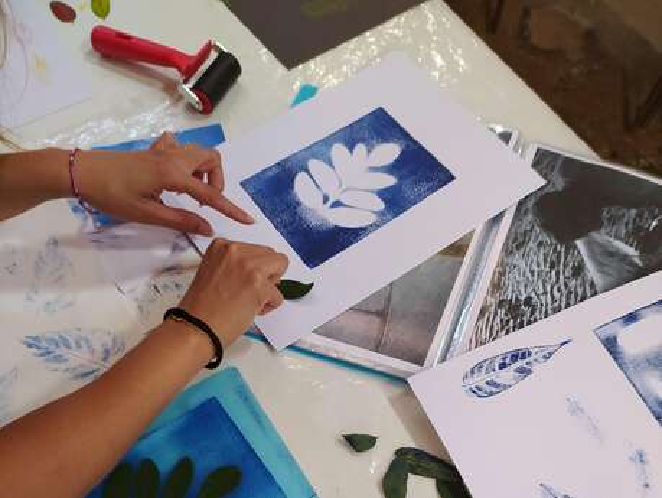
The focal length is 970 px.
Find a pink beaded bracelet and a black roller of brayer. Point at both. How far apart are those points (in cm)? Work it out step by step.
Pink beaded bracelet: at (75, 184), depth: about 77.3 cm
Black roller of brayer: at (217, 81), depth: about 85.4 cm
Difference across the image: about 14.0 cm
Depth difference = 85.4 - 77.3 = 8.1 cm
Straight-line distance = sqrt(difference across the image^2 + depth difference^2) = sqrt(14.0^2 + 8.1^2) = 16.2 cm
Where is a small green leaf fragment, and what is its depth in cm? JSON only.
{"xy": [427, 465], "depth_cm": 71.2}
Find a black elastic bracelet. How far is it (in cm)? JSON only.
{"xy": [202, 328], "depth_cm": 70.3}
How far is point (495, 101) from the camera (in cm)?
88.0
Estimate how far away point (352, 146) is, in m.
0.837
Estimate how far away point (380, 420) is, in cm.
72.7
